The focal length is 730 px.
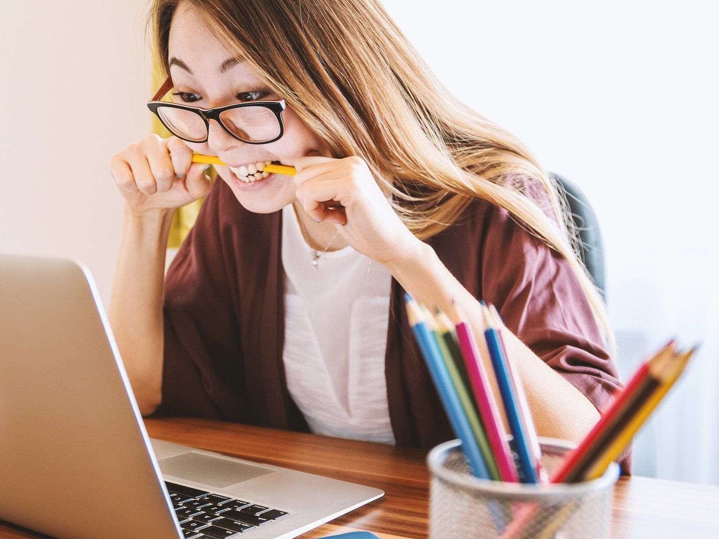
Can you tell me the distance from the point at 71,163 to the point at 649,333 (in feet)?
6.58

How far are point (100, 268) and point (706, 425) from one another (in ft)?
6.55

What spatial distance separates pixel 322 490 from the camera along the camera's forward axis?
2.28 ft

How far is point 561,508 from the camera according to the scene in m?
0.32

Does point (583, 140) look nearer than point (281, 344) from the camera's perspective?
No

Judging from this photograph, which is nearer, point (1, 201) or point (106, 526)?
point (106, 526)

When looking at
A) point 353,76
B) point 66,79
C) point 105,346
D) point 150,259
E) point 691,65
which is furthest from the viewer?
point 66,79

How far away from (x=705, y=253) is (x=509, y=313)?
3.20 ft

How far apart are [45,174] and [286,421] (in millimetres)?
1906

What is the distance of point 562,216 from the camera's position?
3.48 feet

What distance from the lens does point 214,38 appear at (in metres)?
0.93

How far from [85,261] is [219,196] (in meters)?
1.49

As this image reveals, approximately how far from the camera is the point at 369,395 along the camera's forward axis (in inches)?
44.8

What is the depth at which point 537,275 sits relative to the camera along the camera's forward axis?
96 cm

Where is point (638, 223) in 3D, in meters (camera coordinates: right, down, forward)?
(0.67, -0.11, 1.76)

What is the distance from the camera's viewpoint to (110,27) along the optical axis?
2.51 meters

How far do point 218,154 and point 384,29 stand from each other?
11.4 inches

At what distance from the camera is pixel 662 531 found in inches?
24.5

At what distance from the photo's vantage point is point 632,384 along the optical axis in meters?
0.29

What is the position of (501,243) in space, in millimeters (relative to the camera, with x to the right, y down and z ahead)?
(195, -36, 1011)

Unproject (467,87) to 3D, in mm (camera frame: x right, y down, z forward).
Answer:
(283, -475, 1914)

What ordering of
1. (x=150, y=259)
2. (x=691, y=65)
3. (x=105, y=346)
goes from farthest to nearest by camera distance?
(x=691, y=65), (x=150, y=259), (x=105, y=346)

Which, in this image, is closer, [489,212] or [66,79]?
[489,212]
